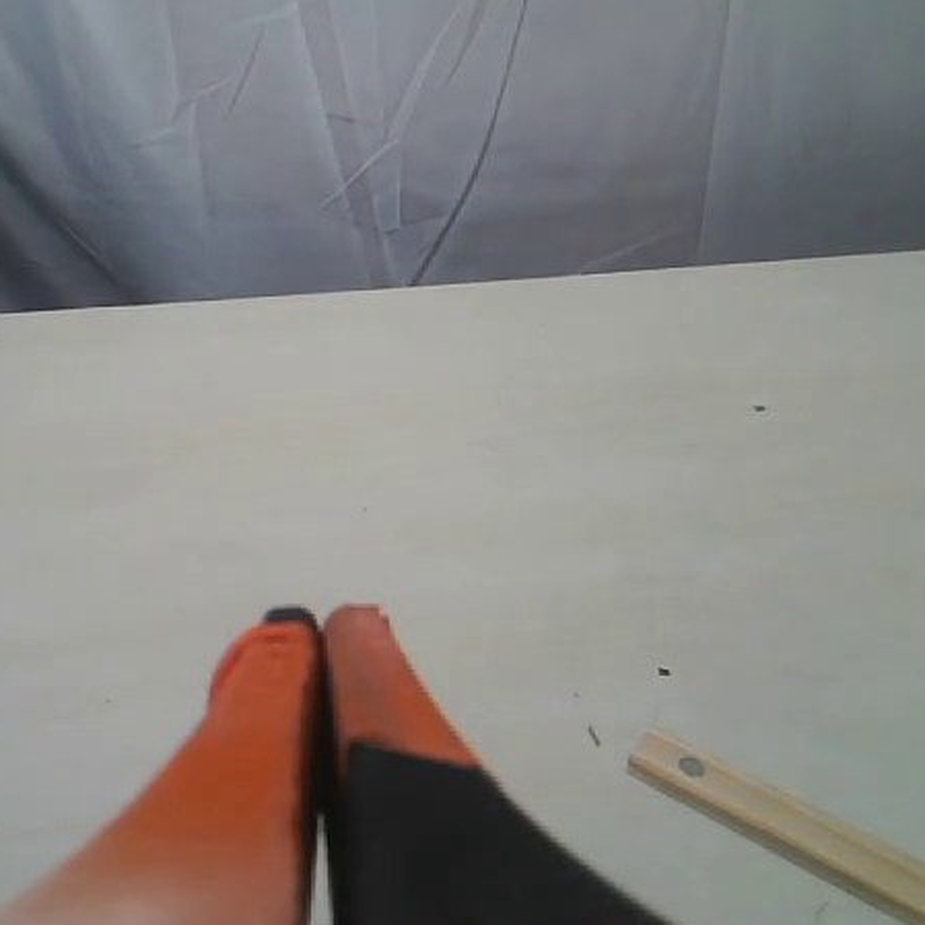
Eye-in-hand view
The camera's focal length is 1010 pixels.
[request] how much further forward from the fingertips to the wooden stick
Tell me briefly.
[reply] The wooden stick is 137 millimeters ahead.
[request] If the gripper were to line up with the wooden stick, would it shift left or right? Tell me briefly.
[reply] The wooden stick? right.
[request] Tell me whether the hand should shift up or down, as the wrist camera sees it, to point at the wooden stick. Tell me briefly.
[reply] Go down to aim at the wooden stick.
